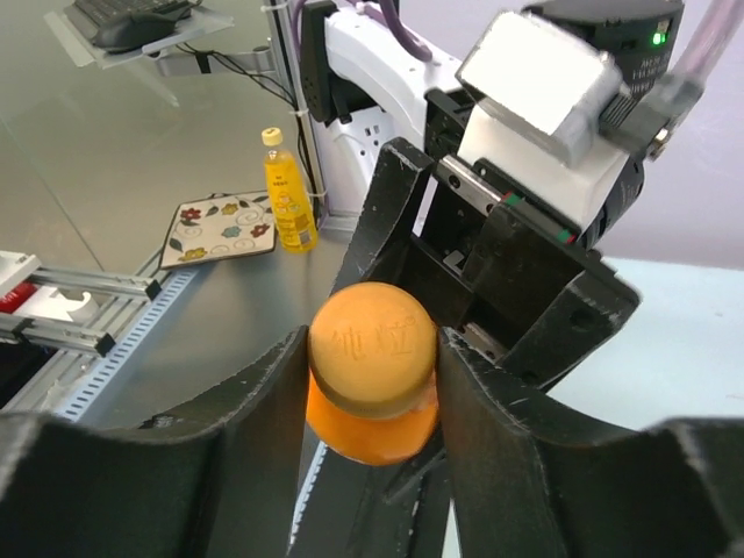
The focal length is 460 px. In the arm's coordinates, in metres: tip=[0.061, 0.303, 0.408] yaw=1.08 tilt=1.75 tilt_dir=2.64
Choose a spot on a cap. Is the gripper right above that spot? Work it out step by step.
Cap: at (373, 334)
Spot straight below the gripper: (373, 333)
Offset right in the image ≈ 0.001 m
Offset up in the image ≈ -0.008 m
Image right, in the arm's axes = (cos(yaw), sin(yaw)) = (cos(1.08), sin(1.08)) = (0.471, 0.882)
Image up, in the arm's axes = (-sin(yaw), cos(yaw)) = (-0.882, 0.471)
Move = offset right × image right + offset up × image up = 0.001 × (0.471, 0.882) + (-0.008) × (-0.882, 0.471) = (0.008, -0.003) m
Goal = tip + move = (0.061, 0.303) + (0.008, -0.003) = (0.069, 0.300) m
Distance to move = √(0.008² + (-0.003)²) = 0.009 m
Lined up (within 0.02 m)? 0.009 < 0.02, so yes
